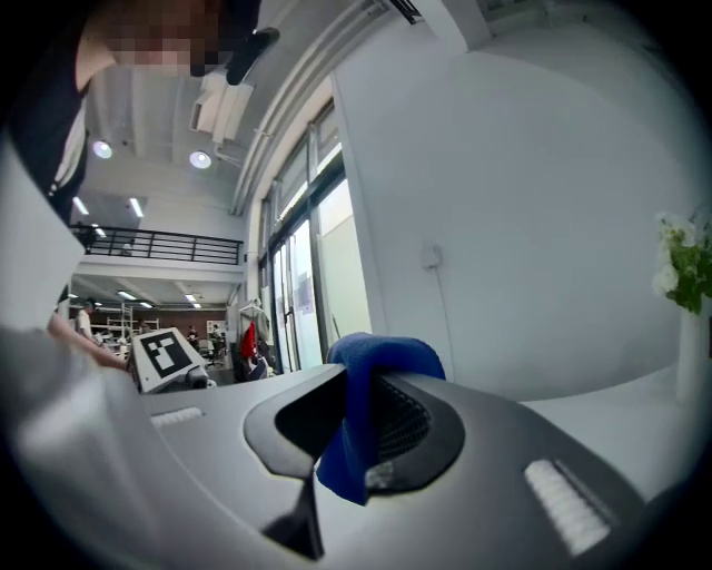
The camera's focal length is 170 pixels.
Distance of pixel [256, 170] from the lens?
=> about 3.02 m
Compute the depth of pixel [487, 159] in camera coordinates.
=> about 0.45 m
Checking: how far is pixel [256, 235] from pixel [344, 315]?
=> about 3.41 m
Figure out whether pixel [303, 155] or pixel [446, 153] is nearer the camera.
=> pixel [446, 153]
